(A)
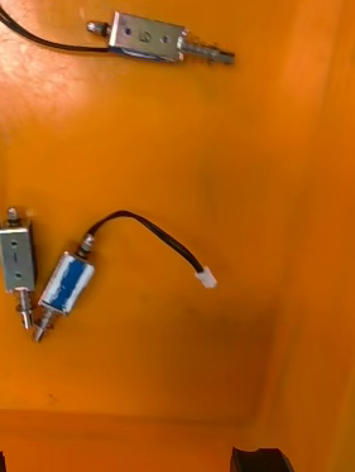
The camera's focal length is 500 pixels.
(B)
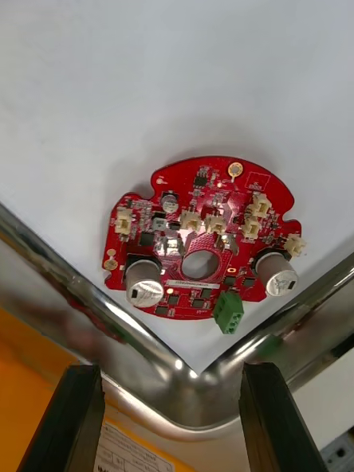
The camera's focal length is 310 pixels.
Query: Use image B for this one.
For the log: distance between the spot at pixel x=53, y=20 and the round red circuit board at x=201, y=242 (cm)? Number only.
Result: 10.3
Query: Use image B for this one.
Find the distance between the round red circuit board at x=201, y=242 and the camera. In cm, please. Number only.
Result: 14.3
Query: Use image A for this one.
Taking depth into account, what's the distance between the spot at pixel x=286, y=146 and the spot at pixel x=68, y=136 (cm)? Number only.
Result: 10.0
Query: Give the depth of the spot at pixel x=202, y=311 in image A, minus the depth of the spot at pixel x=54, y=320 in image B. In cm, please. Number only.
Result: 11.6
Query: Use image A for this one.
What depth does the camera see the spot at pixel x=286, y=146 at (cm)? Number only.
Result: 23.5
